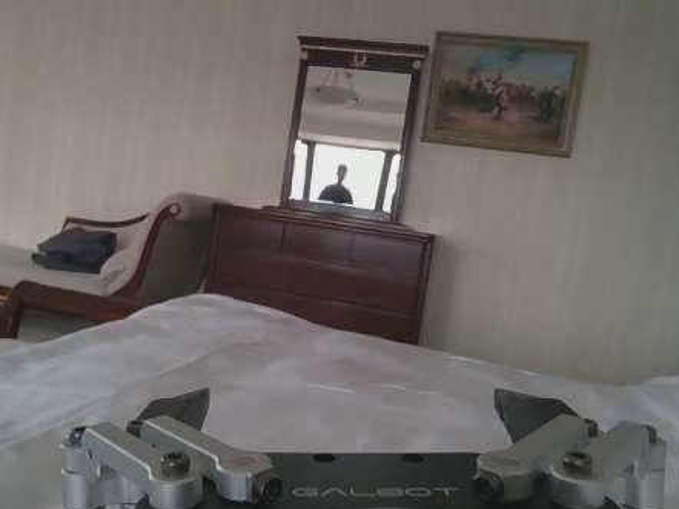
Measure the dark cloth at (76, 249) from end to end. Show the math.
Physical size ≈ 41.2 cm
Opposite edges: (38, 245), (113, 253)
Size in the image = √((113 - 38)² + (253 - 245)²) = 75 px
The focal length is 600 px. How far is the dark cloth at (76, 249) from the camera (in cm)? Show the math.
Depth = focal length · physical size / size in the image = 600 · 41.2 / 75 = 329.6 cm
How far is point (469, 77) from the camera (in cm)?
332.7
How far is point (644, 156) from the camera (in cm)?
315.7
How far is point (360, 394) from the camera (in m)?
0.973
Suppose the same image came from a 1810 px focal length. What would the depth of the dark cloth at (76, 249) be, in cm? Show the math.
Depth = focal length · physical size / size in the image = 1810 · 41.2 / 75 = 994.3 cm
